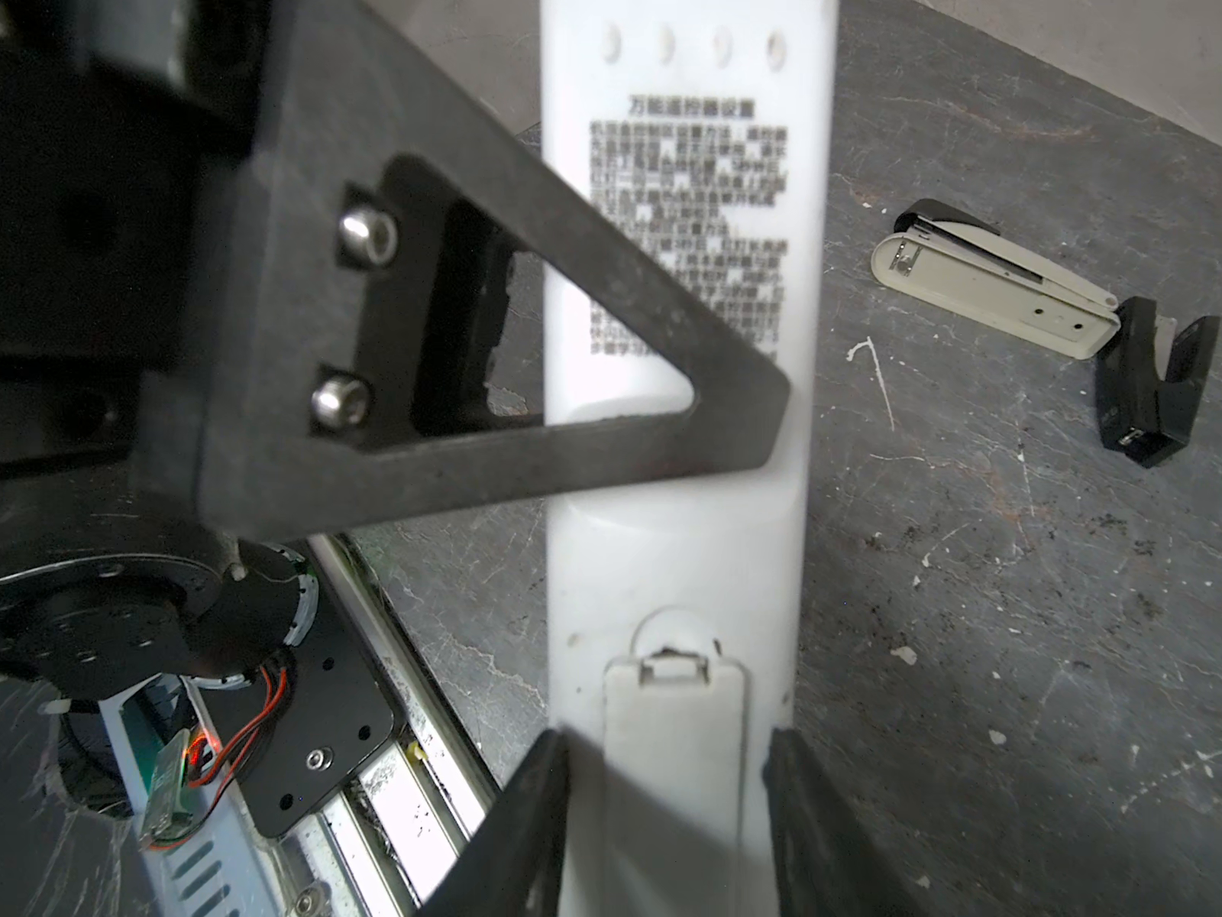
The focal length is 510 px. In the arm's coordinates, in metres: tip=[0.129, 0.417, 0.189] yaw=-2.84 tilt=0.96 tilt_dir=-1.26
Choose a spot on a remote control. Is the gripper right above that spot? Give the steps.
Remote control: pixel (683, 539)
Spot straight below the gripper: (663, 754)
Offset right in the picture ≈ 0.005 m
Offset up in the picture ≈ 0.029 m
Picture right, in the arm's axes = (cos(yaw), sin(yaw)) = (cos(-2.84), sin(-2.84)) = (-0.955, -0.297)
Picture up, in the arm's axes = (-sin(yaw), cos(yaw)) = (0.297, -0.955)
Move = offset right * picture right + offset up * picture up = 0.005 * (-0.955, -0.297) + 0.029 * (0.297, -0.955) = (0.004, -0.029) m
New position = tip + move = (0.129, 0.417) + (0.004, -0.029) = (0.133, 0.388) m
Length of the move = sqrt(0.004^2 + (-0.029)^2) = 0.029 m
Lined up (within 0.02 m)? 0.029 >= 0.02, so no
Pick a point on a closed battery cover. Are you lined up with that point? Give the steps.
Closed battery cover: pixel (674, 714)
Spot straight below the gripper: (663, 754)
Offset right in the picture ≈ 0.003 m
Offset up in the picture ≈ 0.005 m
Picture right, in the arm's axes = (cos(yaw), sin(yaw)) = (cos(-2.84), sin(-2.84)) = (-0.955, -0.297)
Picture up, in the arm's axes = (-sin(yaw), cos(yaw)) = (0.297, -0.955)
Move = offset right * picture right + offset up * picture up = 0.003 * (-0.955, -0.297) + 0.005 * (0.297, -0.955) = (-0.001, -0.006) m
New position = tip + move = (0.129, 0.417) + (-0.001, -0.006) = (0.128, 0.411) m
Length of the move = sqrt((-0.001)^2 + (-0.006)^2) = 0.006 m
Lined up (within 0.02 m)? 0.006 < 0.02, so yes
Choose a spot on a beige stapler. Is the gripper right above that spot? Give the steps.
Beige stapler: pixel (992, 290)
Spot straight below the gripper: (663, 754)
Offset right in the picture ≈ 0.221 m
Offset up in the picture ≈ 0.257 m
Picture right, in the arm's axes = (cos(yaw), sin(yaw)) = (cos(-2.84), sin(-2.84)) = (-0.955, -0.297)
Picture up, in the arm's axes = (-sin(yaw), cos(yaw)) = (0.297, -0.955)
Move = offset right * picture right + offset up * picture up = 0.221 * (-0.955, -0.297) + 0.257 * (0.297, -0.955) = (-0.135, -0.311) m
New position = tip + move = (0.129, 0.417) + (-0.135, -0.311) = (-0.006, 0.106) m
Length of the move = sqrt((-0.135)^2 + (-0.311)^2) = 0.339 m
Lined up (within 0.02 m)? 0.339 >= 0.02, so no
